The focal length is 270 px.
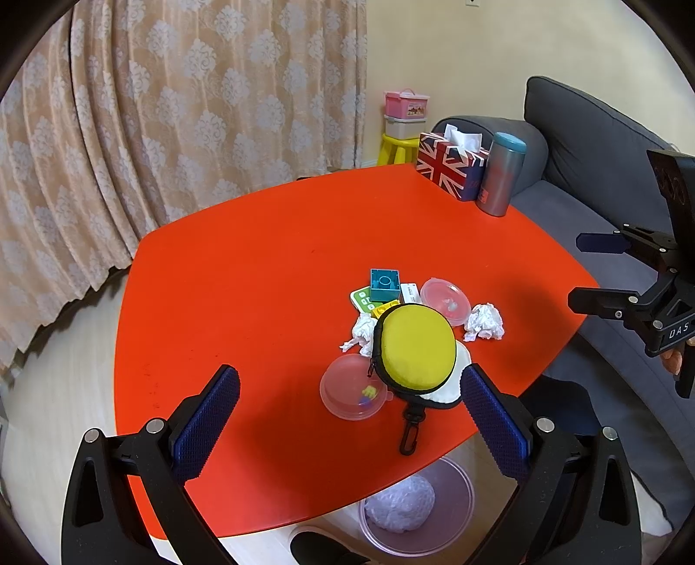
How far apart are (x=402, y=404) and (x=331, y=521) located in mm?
512

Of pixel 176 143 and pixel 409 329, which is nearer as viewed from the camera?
pixel 409 329

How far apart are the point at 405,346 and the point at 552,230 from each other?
56.5 centimetres

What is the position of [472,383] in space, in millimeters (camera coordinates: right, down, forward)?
(50, 36, 97)

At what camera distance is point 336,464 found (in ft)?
0.609

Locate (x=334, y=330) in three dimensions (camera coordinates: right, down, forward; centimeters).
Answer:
(-1.7, 3.8, 27.6)

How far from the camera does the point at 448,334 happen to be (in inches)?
8.55

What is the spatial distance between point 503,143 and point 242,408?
52.4cm

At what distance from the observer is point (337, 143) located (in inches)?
49.50

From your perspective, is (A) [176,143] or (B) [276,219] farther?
(A) [176,143]

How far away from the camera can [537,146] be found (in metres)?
0.642

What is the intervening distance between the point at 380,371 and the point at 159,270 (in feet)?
1.188

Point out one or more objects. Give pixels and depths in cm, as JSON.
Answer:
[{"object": "round yellow pouch", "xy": [417, 348], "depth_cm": 20.4}, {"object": "flag-print tissue box", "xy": [450, 168], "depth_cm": 45.9}, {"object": "grey tumbler", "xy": [499, 175], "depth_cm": 38.9}]

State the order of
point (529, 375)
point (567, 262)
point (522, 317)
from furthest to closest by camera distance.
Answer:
1. point (567, 262)
2. point (522, 317)
3. point (529, 375)

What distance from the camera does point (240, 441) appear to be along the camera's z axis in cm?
19.3

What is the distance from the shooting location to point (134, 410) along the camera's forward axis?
195mm

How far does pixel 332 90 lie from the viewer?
1033 millimetres

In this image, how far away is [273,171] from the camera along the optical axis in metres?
1.121
